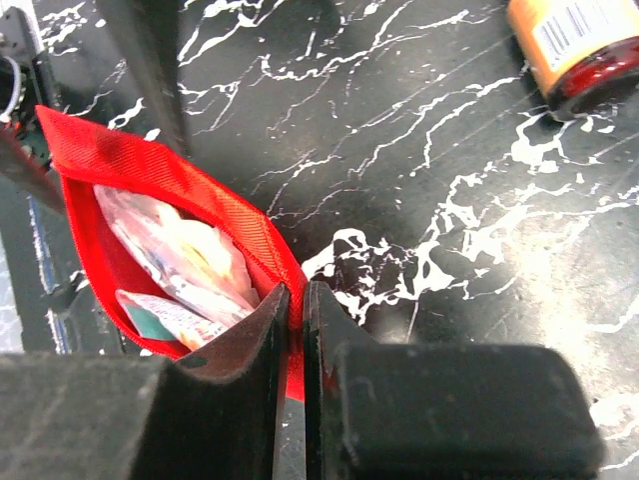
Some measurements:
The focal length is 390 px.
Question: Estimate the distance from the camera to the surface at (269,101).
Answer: approximately 10.9 in

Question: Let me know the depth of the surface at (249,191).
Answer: approximately 10.9 in

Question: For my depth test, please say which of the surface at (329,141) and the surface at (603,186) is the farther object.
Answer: the surface at (329,141)

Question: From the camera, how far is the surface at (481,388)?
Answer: approximately 1.3 in

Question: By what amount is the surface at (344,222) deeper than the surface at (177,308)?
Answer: approximately 2.6 in

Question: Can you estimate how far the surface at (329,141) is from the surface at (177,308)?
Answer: approximately 5.6 in

